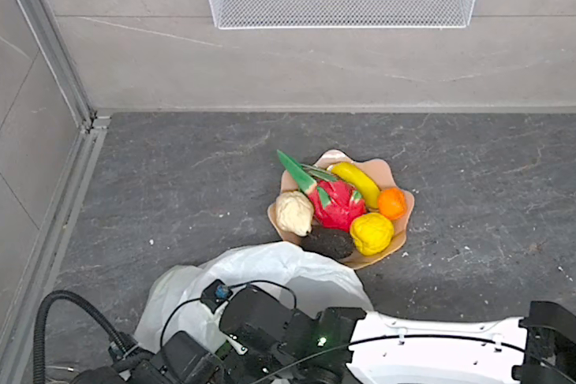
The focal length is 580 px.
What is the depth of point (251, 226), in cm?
105.0
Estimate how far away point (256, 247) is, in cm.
82.3
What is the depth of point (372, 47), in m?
1.141
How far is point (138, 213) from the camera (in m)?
1.073
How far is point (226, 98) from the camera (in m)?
1.245
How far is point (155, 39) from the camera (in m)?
1.123
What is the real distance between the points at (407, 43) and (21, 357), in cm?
87.0
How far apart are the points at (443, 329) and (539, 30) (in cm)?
75.9
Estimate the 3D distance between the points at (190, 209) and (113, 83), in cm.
34.2
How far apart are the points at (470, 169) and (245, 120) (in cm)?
47.6
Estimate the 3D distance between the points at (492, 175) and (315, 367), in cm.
64.6
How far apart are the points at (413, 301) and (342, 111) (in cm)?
45.4
